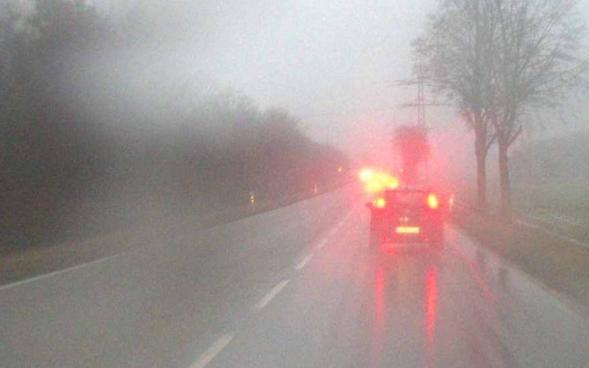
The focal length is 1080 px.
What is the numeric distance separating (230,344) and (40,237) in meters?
21.6

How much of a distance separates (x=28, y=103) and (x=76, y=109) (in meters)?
3.09

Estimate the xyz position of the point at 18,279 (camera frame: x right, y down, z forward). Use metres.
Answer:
(-4.23, 1.40, 17.18)

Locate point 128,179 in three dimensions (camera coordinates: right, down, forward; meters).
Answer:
(-6.82, -0.16, 45.52)

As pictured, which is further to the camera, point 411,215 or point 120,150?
point 120,150

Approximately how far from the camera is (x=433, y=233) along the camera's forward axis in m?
22.8

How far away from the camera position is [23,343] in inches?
419

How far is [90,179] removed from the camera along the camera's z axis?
38.8m

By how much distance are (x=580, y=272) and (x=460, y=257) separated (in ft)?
19.0

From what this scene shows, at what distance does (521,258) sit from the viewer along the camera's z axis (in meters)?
21.9

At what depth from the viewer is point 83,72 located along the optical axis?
39.3 meters

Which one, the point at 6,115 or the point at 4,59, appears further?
the point at 4,59

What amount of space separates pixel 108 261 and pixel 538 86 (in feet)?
86.9

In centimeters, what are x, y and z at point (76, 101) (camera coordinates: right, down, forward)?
(-698, -255, 3572)

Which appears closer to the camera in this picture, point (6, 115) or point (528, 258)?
point (528, 258)

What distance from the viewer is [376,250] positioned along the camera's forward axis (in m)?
22.8

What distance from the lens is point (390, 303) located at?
22.8 m

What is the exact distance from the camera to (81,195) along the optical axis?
35487mm

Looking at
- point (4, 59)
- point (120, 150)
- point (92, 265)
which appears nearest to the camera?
point (92, 265)

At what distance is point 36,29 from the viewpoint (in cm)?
3295

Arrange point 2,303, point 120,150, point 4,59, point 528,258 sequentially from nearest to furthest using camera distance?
point 2,303
point 528,258
point 4,59
point 120,150

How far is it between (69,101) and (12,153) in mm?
6987

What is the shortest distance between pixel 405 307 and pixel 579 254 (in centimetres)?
443
